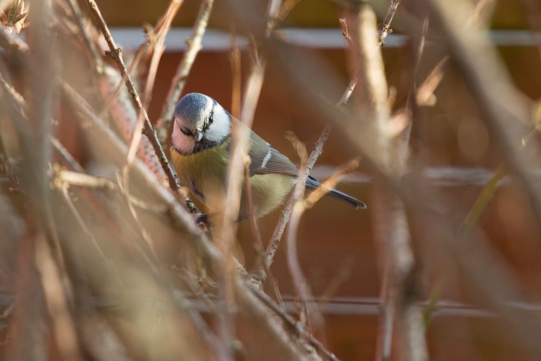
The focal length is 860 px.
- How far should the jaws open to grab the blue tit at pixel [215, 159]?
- ~4.0 cm
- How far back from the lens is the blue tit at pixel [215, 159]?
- ~40.1 cm
